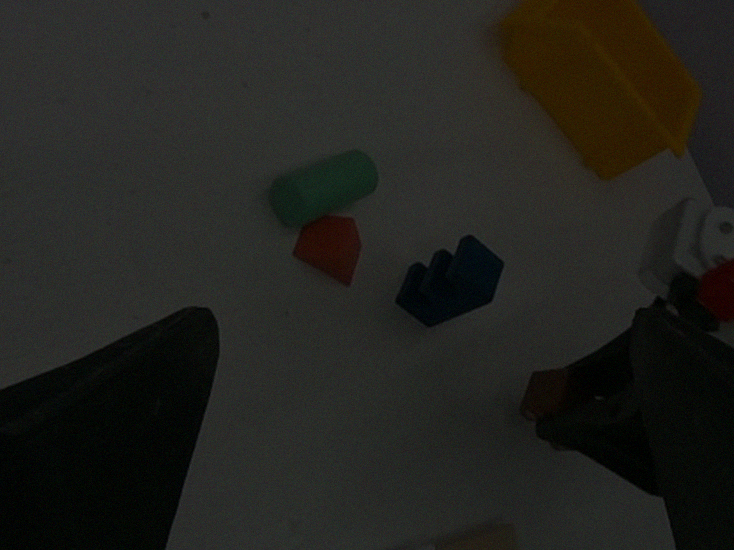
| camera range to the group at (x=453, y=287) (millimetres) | 398 |
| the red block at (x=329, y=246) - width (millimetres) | 35 |
